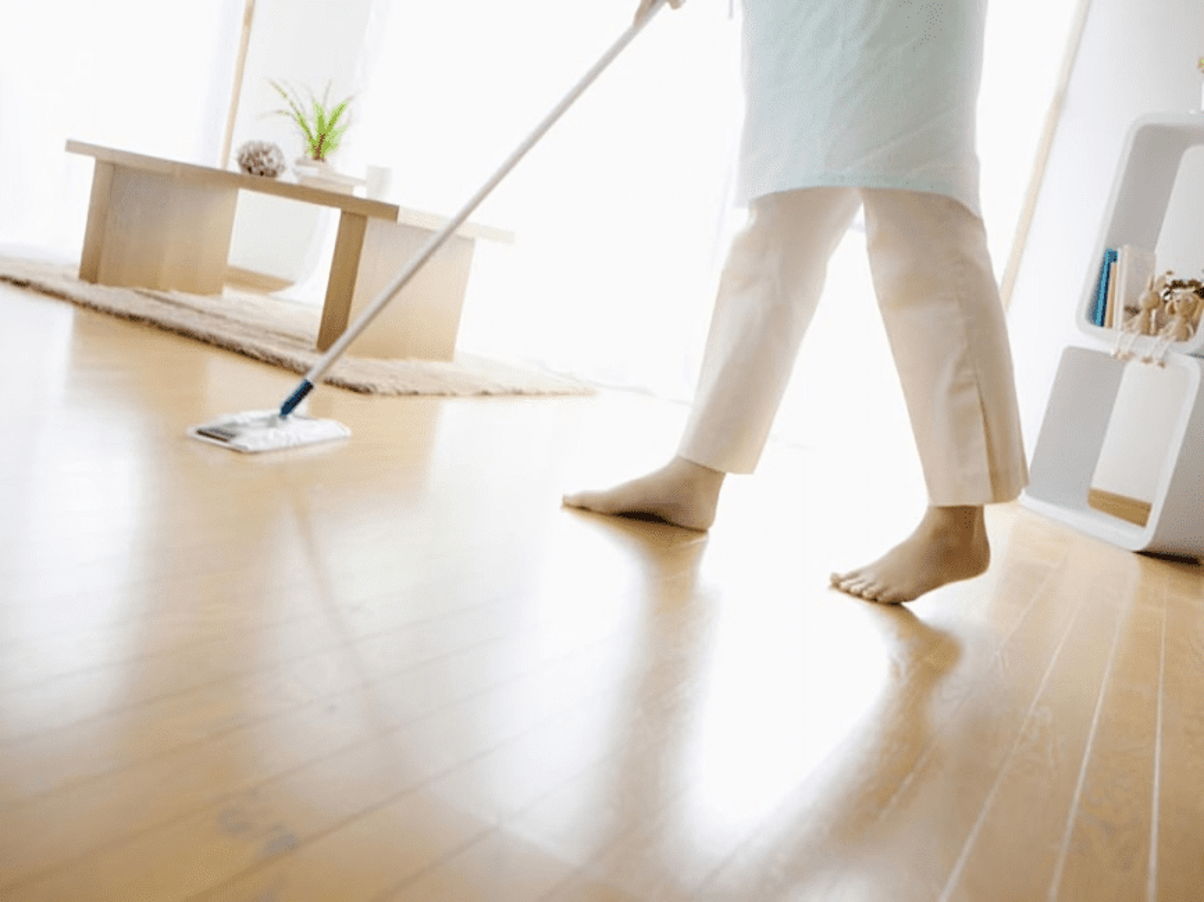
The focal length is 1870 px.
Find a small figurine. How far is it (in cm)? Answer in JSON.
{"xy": [1143, 316], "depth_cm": 391.4}
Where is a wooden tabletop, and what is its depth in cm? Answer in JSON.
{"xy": [280, 189], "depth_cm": 394.5}
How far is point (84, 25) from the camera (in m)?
5.30
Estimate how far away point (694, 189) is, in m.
4.80
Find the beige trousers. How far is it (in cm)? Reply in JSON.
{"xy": [915, 324], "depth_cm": 271.0}
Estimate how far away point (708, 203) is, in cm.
478.5
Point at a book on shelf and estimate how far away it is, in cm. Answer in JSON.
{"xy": [1121, 284], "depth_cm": 397.7}
